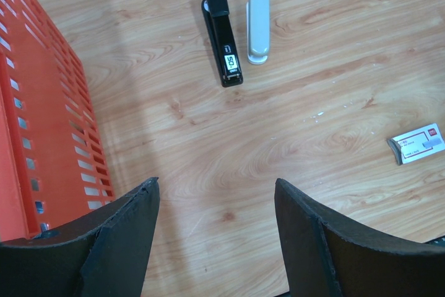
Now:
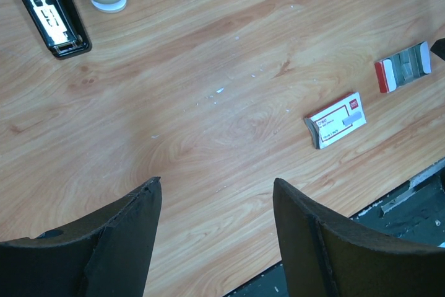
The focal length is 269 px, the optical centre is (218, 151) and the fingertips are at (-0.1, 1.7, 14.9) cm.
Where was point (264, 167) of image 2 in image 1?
[353, 173]
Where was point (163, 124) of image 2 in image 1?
[280, 131]
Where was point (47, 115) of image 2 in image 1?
[211, 117]
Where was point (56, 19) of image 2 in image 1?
[233, 61]
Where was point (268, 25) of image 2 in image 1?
[356, 75]
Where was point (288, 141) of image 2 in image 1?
[373, 156]
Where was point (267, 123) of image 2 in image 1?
[355, 140]
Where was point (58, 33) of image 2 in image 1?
[232, 68]
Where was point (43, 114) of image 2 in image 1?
[209, 116]
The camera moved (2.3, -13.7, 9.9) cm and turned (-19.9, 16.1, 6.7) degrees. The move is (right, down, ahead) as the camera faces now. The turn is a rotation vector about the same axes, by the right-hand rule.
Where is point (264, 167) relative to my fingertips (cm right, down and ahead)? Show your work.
Same point in image 1: (353, 173)
Lens distortion: small
Corrected for the turn = (353, 173) rotated by (19.9, -16.1, -6.7) degrees = (267, 69)
Disparity in y = 69 - 167 = -98 px
Pixels from centre = 69 - 151 = -82 px
Depth = (focal length · move down - pixels from centre · move ahead) / disparity = (269 · (-13.7) - (-82) · 9.9) / (-98) = (-3685.3 - (-811.8)) / (-98) = -2873.5 / (-98) = 29.3 cm
Right of the camera = (x - centre x) · depth / focal length = (264 - 218) · 29.3 / 269 = 5.0 cm
Down from the camera = (y - centre y) · depth / focal length = (167 - 151) · 29.3 / 269 = 1.7 cm
Offset = (right, down, depth) - fingertips = (5.0, 1.7, 29.3) - (-0.1, 1.7, 14.9) = (5.1, 0.0, 14.4) cm
Between the fingers? no
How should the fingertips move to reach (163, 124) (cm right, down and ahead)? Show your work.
Same point in image 1: (280, 131)
Lens distortion: small
Corrected for the turn = (280, 131) rotated by (19.9, -16.1, -6.7) degrees = (196, 28)
Disparity in y = 28 - 124 = -96 px
Pixels from centre = 28 - 151 = -123 px
Depth = (focal length · move down - pixels from centre · move ahead) / disparity = (269 · (-13.7) - (-123) · 9.9) / (-96) = (-3685.3 - (-1217.7)) / (-96) = -2467.6 / (-96) = 25.7 cm
Right of the camera = (x - centre x) · depth / focal length = (163 - 218) · 25.7 / 269 = -5.3 cm
Down from the camera = (y - centre y) · depth / focal length = (124 - 151) · 25.7 / 269 = -2.6 cm
Offset = (right, down, depth) - fingertips = (-5.3, -2.6, 25.7) - (-0.1, 1.7, 14.9) = (-5.2, -4.3, 10.8) cm
Between the fingers? no
